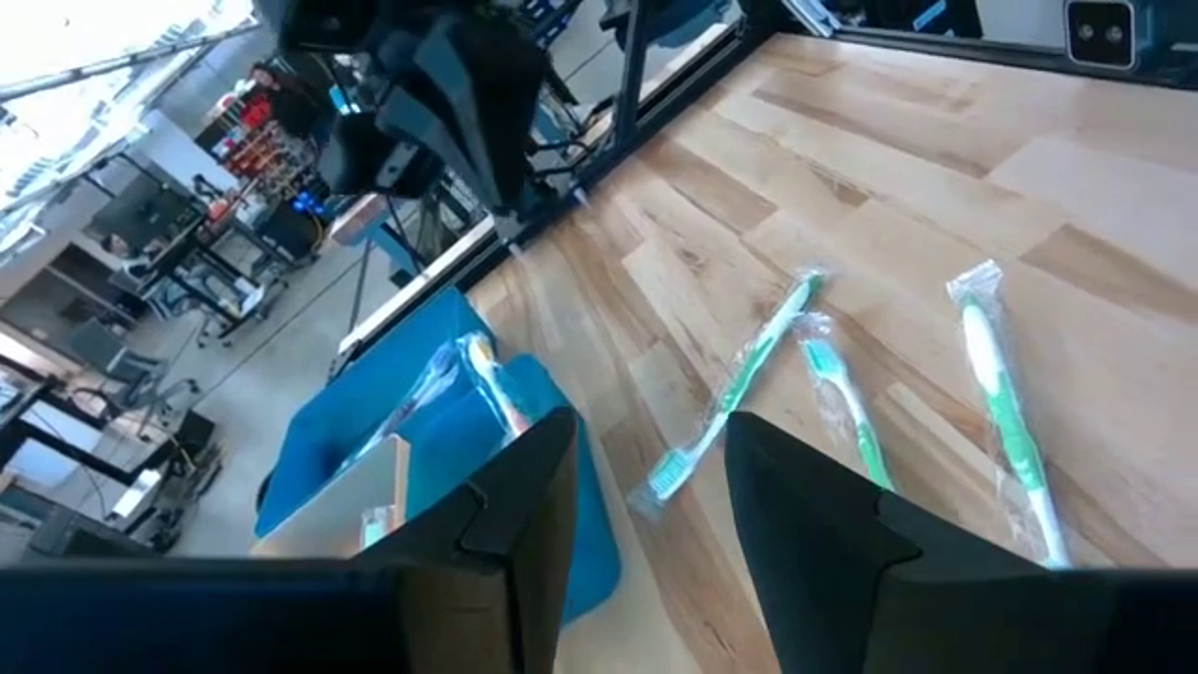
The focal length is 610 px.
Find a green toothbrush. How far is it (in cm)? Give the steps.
Pixel: (671, 470)
Opposite edges: (651, 497), (820, 280)
Span in pixels = sqrt((820 - 651)**2 + (497 - 280)**2) = 275 px
True span ~ 18.7 cm
Depth = focal length * true span / span in pixels = 610 * 18.7 / 275 = 41.5 cm
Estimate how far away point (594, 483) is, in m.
0.413
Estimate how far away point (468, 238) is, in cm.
88.8
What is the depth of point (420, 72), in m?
0.277
